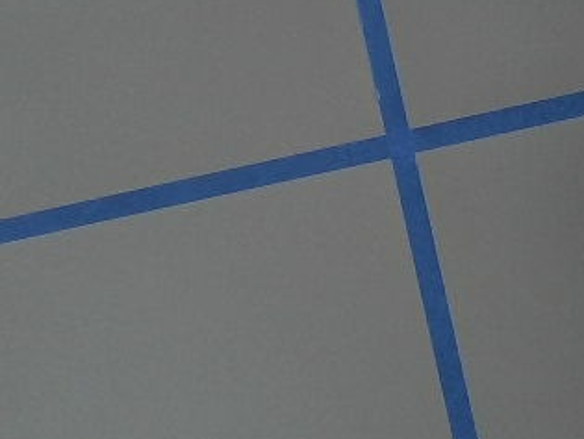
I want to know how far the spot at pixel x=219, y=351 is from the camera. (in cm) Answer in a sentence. From the look of it, the spot at pixel x=219, y=351 is 36.3 cm from the camera.
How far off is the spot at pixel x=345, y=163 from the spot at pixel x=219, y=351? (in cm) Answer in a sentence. The 3D distance between the spot at pixel x=219, y=351 and the spot at pixel x=345, y=163 comes to 9.3 cm.
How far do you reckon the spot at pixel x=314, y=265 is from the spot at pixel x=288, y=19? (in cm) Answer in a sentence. The direct distance between the spot at pixel x=314, y=265 and the spot at pixel x=288, y=19 works out to 10.1 cm.
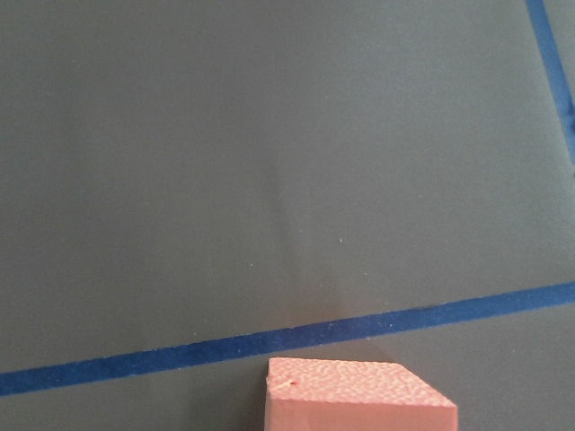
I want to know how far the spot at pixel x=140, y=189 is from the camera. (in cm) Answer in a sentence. From the look of it, the spot at pixel x=140, y=189 is 19.8 cm from the camera.
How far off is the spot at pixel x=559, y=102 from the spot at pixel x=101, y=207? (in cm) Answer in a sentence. The 3D distance between the spot at pixel x=101, y=207 and the spot at pixel x=559, y=102 comes to 23.5 cm.
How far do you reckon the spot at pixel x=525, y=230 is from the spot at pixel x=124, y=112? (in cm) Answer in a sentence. The direct distance between the spot at pixel x=525, y=230 and the spot at pixel x=124, y=112 works out to 20.4 cm.
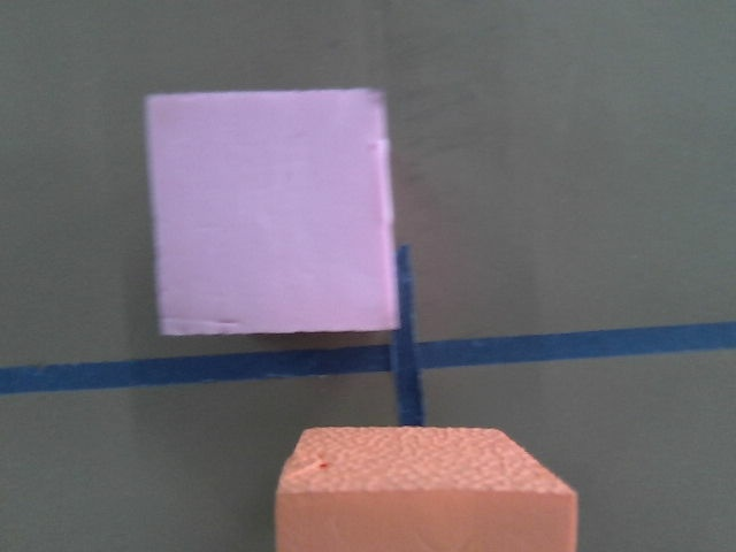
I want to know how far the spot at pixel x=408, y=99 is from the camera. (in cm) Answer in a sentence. From the look of it, the spot at pixel x=408, y=99 is 19.3 cm from the camera.
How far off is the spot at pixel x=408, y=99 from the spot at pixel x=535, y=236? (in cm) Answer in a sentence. The 3D distance between the spot at pixel x=535, y=236 and the spot at pixel x=408, y=99 comes to 6.7 cm.
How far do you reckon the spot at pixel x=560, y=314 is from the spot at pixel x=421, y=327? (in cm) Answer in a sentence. The direct distance between the spot at pixel x=560, y=314 and the spot at pixel x=421, y=327 works out to 5.0 cm.
